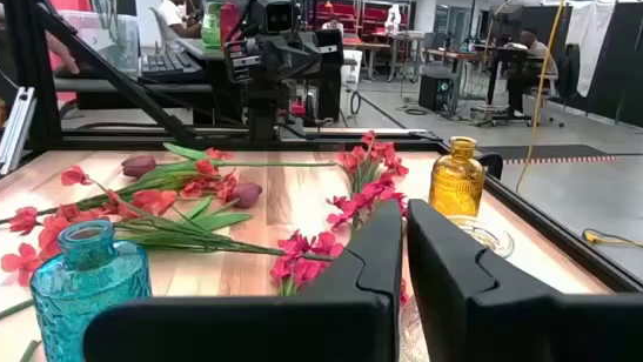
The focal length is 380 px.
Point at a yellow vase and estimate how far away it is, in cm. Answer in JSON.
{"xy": [457, 181], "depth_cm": 44.3}
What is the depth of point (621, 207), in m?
2.637
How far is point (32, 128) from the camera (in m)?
0.645
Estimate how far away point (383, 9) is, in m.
5.090
